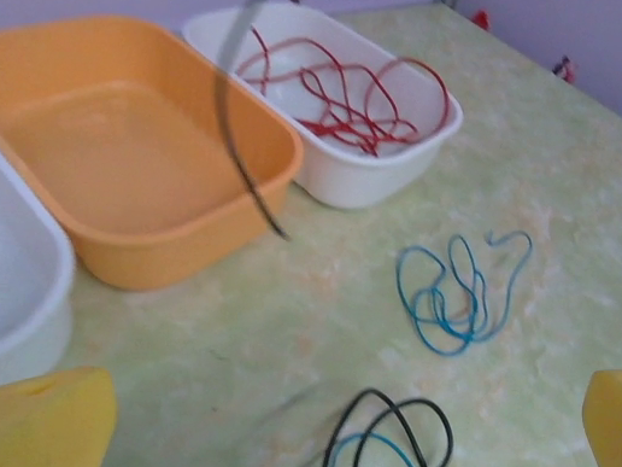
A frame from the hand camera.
To put the orange bin located at 95,106 dead centre, is aiming the camera a bit more to the left the correct fix?
=> yes
To blur out the orange bin located at 95,106 for privacy, which half of the image should I blur, left or right?
=> left
